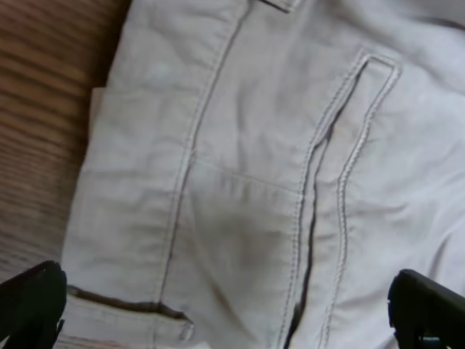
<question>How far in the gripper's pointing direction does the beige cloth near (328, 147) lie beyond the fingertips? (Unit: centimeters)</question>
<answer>about 10.0 centimeters</answer>
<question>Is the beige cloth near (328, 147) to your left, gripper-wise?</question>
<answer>no</answer>
